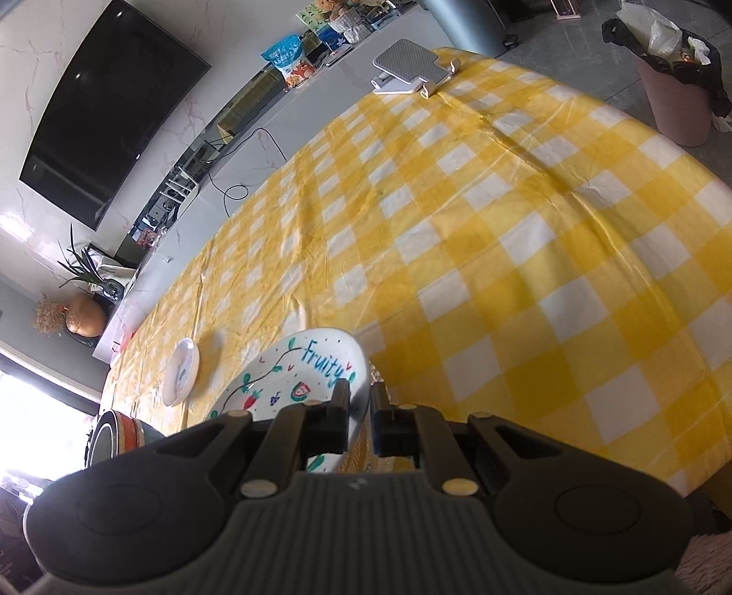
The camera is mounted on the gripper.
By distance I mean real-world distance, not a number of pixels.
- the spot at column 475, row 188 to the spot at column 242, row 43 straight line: 1578 mm
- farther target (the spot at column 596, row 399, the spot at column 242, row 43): the spot at column 242, row 43
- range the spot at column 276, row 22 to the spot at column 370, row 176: 1451 mm
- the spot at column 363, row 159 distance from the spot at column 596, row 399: 321 mm
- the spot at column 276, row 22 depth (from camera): 1105 mm
